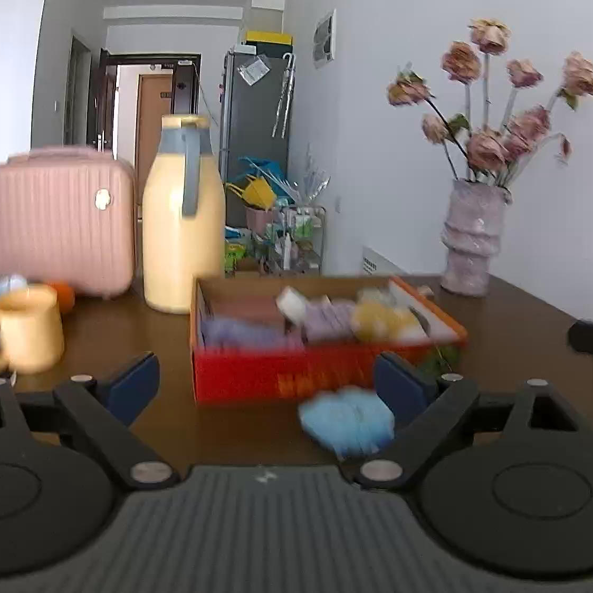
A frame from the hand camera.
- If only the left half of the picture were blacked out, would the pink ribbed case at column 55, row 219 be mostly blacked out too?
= yes
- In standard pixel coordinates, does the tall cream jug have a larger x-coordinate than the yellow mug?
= yes
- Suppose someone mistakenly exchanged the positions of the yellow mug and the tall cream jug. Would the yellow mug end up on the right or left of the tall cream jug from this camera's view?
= right
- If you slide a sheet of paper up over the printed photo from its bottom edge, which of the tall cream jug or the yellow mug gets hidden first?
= the yellow mug
